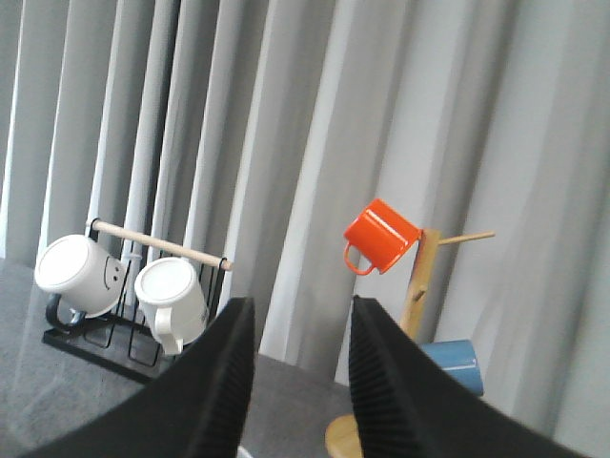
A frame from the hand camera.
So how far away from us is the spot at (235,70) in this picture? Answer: 801 mm, roughly.
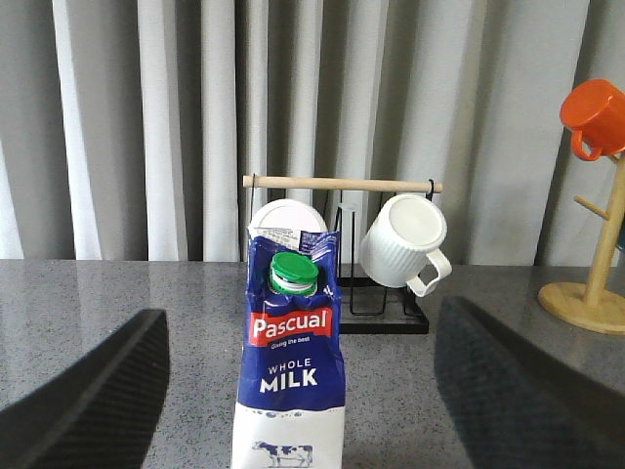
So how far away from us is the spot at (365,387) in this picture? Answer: 493 mm, roughly.
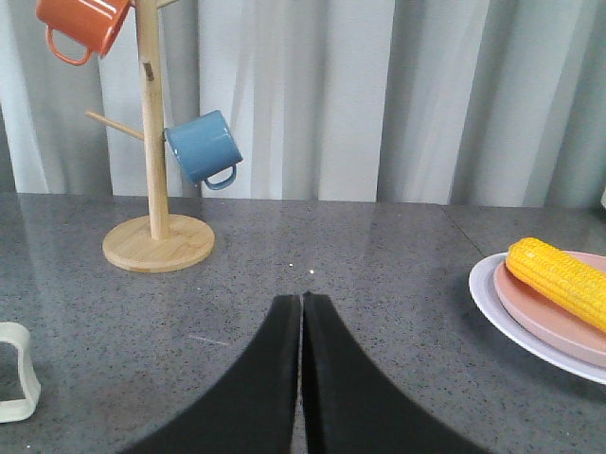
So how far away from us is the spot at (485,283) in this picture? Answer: 498 mm, roughly.
